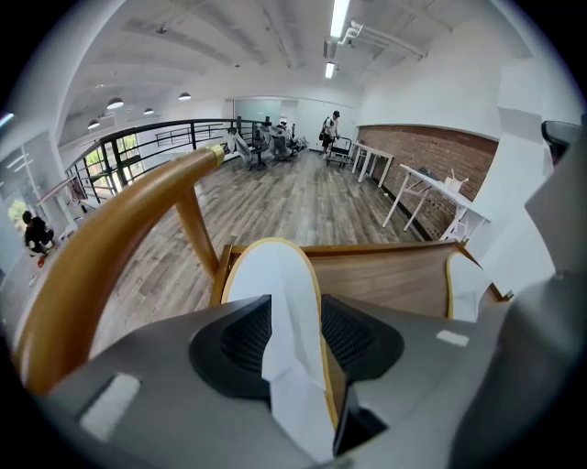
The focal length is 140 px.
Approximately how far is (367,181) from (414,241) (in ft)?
6.83

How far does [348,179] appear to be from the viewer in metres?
2.91

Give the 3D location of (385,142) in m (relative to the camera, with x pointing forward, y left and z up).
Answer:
(2.622, -2.148, 2.093)

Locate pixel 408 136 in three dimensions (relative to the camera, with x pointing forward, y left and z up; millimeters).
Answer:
(1807, -2062, 1703)

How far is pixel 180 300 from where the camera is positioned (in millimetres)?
652

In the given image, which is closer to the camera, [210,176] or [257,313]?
[257,313]

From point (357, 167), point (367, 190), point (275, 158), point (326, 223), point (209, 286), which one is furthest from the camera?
point (357, 167)

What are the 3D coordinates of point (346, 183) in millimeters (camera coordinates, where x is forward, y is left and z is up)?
(2622, -1026, 941)

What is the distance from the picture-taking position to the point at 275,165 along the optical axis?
9.821ft

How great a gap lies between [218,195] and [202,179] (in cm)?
78.3

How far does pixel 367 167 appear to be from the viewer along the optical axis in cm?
353.5

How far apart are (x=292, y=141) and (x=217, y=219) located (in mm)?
3921

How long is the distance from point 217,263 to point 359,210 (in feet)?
6.43

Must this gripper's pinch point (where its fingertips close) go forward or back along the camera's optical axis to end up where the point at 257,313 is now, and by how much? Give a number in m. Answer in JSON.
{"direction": "back", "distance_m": 0.046}

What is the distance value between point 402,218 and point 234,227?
7.547 feet

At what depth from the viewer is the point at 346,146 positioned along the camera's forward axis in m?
4.17

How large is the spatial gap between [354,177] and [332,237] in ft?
8.29

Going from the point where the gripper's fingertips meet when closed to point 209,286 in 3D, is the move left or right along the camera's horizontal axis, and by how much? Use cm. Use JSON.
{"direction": "left", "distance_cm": 55.6}

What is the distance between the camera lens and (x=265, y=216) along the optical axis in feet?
4.65

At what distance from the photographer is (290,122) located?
517.1 cm

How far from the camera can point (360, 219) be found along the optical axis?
1.62 m

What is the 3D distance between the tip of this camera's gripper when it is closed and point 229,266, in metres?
0.11

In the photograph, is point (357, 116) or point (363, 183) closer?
point (363, 183)

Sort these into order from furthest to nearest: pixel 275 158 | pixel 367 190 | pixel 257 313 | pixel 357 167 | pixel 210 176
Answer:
pixel 357 167 > pixel 275 158 > pixel 367 190 > pixel 210 176 > pixel 257 313

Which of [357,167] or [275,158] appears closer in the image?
[275,158]

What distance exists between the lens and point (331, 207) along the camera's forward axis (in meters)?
1.75

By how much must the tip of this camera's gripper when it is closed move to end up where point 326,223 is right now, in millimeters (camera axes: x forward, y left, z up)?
(1338, -319, 120)
